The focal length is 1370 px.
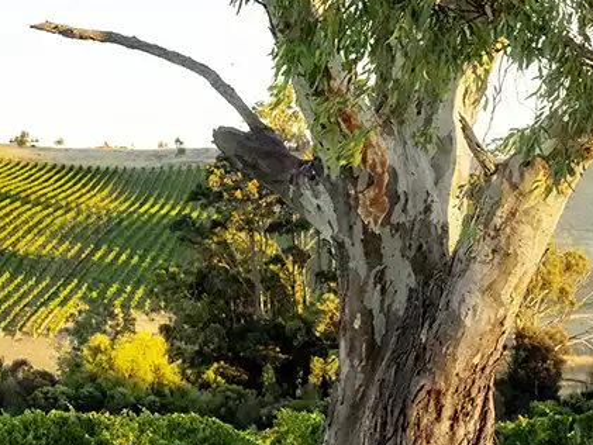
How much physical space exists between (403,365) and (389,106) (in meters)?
2.82

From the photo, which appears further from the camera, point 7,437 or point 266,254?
point 266,254

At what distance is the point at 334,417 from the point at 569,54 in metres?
4.64

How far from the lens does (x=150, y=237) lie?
7167 cm

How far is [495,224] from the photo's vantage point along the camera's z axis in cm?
1137

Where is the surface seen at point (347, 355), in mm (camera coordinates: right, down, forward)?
(421, 1131, 11891)

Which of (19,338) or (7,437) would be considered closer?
(7,437)

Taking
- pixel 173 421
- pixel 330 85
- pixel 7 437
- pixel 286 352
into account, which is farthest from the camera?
pixel 286 352

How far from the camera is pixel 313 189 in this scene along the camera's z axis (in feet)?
39.9

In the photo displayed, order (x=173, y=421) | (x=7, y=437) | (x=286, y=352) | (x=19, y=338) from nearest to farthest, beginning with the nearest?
(x=7, y=437)
(x=173, y=421)
(x=286, y=352)
(x=19, y=338)

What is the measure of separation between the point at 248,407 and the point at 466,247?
22.4 meters

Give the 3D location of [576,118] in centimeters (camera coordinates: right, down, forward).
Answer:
(183, -69, 923)

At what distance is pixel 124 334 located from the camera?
42.1 m

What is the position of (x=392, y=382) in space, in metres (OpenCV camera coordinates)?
(0.77, 1.30, 11.41)

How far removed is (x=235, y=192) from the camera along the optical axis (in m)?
40.6

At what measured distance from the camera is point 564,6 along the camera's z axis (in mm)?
8266

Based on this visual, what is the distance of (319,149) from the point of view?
10976 mm

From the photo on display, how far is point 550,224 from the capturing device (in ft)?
38.0

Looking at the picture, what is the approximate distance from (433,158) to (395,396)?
6.70 feet

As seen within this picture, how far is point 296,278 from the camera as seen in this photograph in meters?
40.5

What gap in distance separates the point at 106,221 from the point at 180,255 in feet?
31.7

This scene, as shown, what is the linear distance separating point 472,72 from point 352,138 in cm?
145

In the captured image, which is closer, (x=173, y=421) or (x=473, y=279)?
(x=473, y=279)
